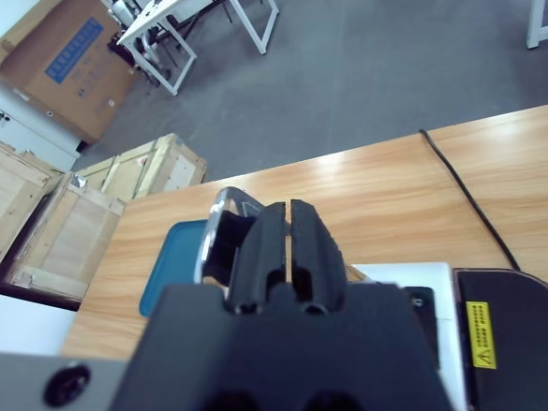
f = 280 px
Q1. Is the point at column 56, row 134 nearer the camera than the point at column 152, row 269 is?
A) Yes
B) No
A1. B)

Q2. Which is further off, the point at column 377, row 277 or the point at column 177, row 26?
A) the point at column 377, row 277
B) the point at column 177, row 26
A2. B)

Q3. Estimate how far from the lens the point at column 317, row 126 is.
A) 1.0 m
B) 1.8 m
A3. B)

